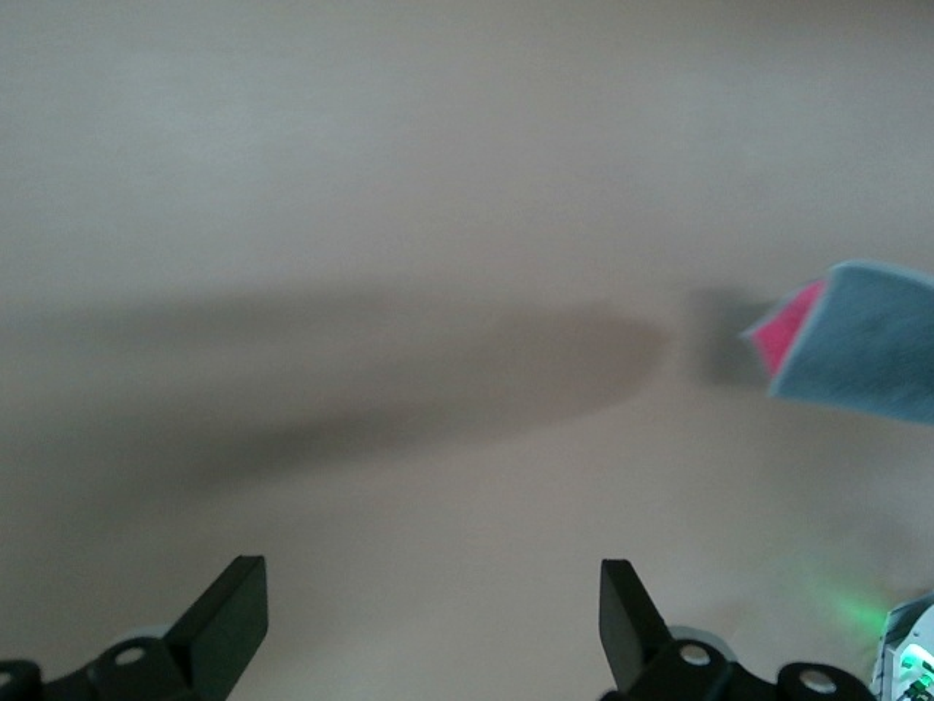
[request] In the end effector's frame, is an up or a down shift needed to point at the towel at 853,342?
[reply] up
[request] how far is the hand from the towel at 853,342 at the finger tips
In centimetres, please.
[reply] approx 40.6 cm
